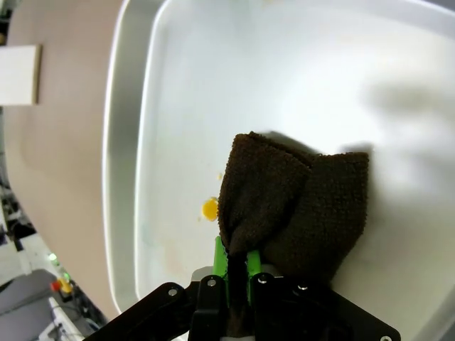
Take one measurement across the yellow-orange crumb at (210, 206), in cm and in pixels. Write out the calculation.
True size ≈ 1.7 cm
Edges: (210, 198), (210, 221)
Apparent size = 221 - 198 = 23 px
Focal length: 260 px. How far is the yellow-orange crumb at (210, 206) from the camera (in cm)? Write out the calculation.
Distance from the camera = focal length × true size / apparent size = 260 × 1.7 / 23 = 19.2 cm
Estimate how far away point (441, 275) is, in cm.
10.1
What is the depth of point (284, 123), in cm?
13.9
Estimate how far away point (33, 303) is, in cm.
261.9
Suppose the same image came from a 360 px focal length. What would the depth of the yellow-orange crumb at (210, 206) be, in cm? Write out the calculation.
Distance from the camera = focal length × true size / apparent size = 360 × 1.7 / 23 = 26.6 cm
